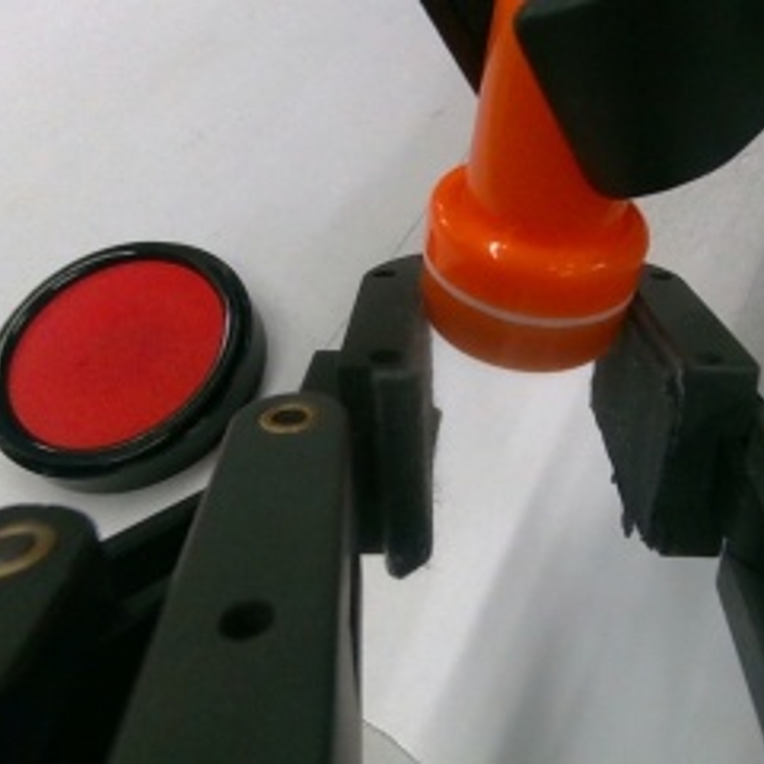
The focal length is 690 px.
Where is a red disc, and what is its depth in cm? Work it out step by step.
Location: (119, 345)
Edges: (25, 428), (204, 280)
Size in pixels = sqrt((204 - 25)^2 + (428 - 280)^2) = 232 px
True size ≈ 5.5 cm
Distance from the camera = focal length * true size / size in pixels = 690 * 5.5 / 232 = 16.4 cm
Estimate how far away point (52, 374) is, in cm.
16.8
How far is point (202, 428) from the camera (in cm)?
15.9
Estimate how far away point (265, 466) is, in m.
0.07
